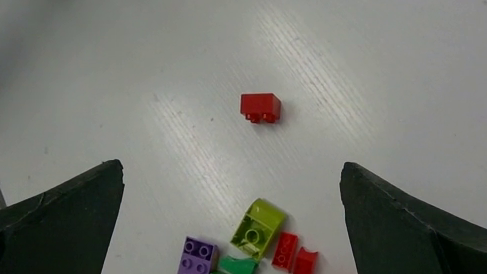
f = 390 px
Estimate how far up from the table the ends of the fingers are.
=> 234 mm
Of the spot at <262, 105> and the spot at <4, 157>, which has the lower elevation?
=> the spot at <4, 157>
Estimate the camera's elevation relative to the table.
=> 375 mm
